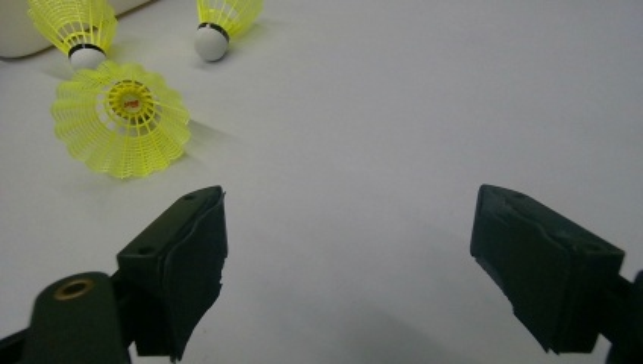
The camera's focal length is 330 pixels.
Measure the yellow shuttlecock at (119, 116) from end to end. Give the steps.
Real span ≈ 6.3 cm
Opposite edges: (100, 66), (142, 177)
Span in pixels = √((142 - 100)² + (177 - 66)²) = 119 px
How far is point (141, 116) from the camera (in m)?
0.212
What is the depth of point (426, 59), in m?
0.254
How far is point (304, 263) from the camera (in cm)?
14.8
